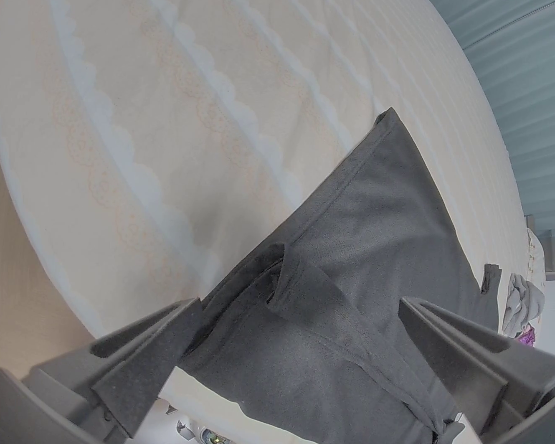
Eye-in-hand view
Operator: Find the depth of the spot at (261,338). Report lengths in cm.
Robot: 13.1 cm
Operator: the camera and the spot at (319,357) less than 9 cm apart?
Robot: no
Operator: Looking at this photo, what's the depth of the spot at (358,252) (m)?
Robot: 0.171 m
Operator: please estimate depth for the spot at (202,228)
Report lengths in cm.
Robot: 12.6 cm
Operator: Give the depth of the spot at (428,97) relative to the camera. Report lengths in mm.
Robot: 281 mm
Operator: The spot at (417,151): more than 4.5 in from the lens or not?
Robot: yes
